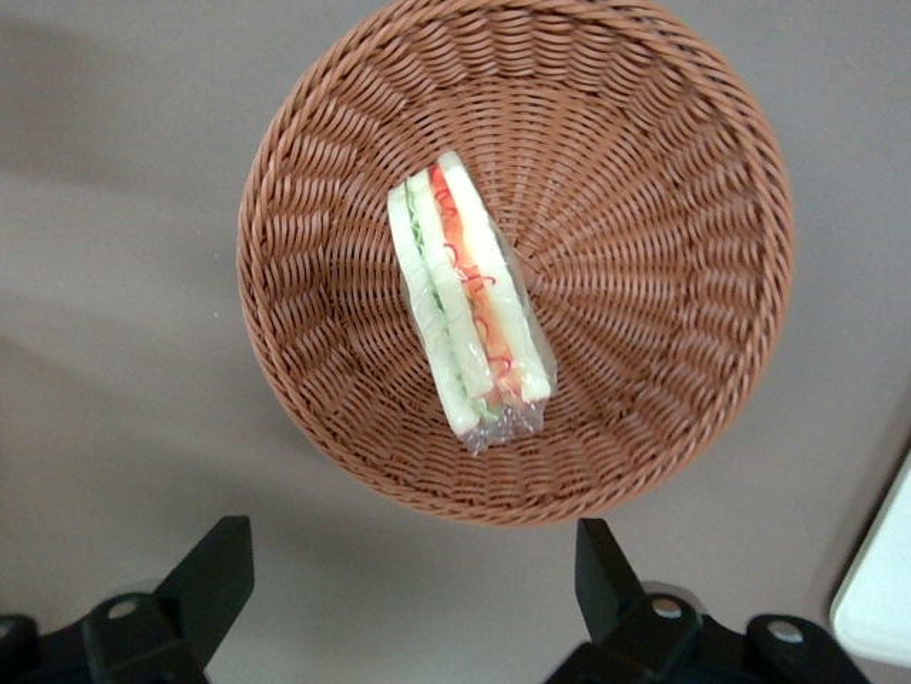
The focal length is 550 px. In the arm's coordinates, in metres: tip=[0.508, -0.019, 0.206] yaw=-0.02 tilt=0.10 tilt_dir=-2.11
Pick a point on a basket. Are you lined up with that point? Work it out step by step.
Basket: at (618, 150)
Spot straight below the gripper: (439, 424)
Offset right in the image ≈ 0.095 m
Offset up in the image ≈ 0.121 m
Image right, in the arm's axes = (cos(yaw), sin(yaw)) = (cos(-0.02), sin(-0.02)) = (1.000, -0.020)
Image up, in the arm's axes = (-sin(yaw), cos(yaw)) = (0.020, 1.000)
Move = offset right × image right + offset up × image up = 0.095 × (1.000, -0.020) + 0.121 × (0.020, 1.000) = (0.097, 0.119) m
New position = tip + move = (0.508, -0.019) + (0.097, 0.119) = (0.605, 0.100) m
Distance to move = √(0.097² + 0.119²) = 0.154 m
Lined up (within 0.02 m)? 0.154 ≥ 0.02, so no
